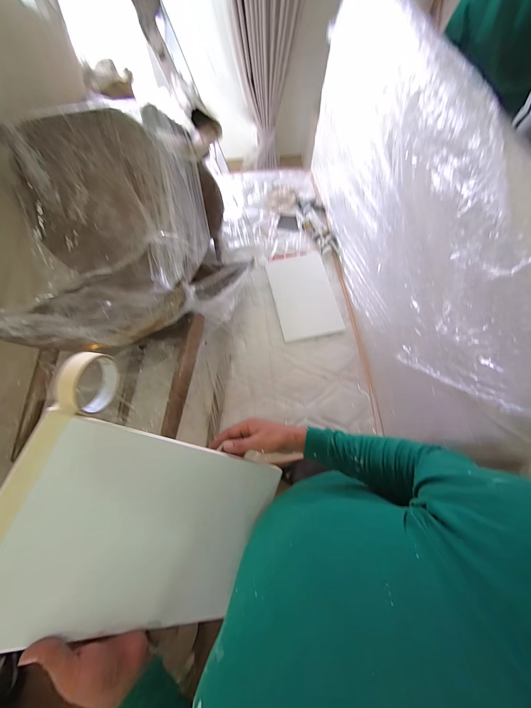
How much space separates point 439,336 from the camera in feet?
1.864

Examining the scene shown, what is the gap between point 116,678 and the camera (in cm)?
31.3

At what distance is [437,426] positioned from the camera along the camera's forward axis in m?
0.685

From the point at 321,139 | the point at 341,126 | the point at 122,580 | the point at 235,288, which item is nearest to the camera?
the point at 122,580

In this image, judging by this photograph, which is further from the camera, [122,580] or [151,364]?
[151,364]

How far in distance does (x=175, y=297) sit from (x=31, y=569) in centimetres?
44.8

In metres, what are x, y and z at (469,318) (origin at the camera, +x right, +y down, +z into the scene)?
(0.421, -0.074, 0.519)

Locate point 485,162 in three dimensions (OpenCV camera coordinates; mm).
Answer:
(408, -355, 467)

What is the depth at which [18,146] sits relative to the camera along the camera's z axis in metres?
0.602

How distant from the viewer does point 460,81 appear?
52.0 cm

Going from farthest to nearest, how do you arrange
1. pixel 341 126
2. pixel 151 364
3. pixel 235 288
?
pixel 341 126 → pixel 235 288 → pixel 151 364

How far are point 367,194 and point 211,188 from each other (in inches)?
22.91

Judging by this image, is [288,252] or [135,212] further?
[288,252]

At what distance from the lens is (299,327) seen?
1.078 m

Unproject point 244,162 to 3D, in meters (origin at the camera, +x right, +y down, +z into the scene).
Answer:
(-0.184, -1.661, 2.187)

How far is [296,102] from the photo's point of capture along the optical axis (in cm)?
193.8

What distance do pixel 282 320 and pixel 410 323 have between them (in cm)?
50.8

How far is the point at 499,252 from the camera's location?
446 mm

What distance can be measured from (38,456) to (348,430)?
911mm

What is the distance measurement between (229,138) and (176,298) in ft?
7.456

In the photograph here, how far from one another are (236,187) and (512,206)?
4.239 feet

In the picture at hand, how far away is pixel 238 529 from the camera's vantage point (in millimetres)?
460

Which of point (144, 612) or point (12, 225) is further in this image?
point (12, 225)
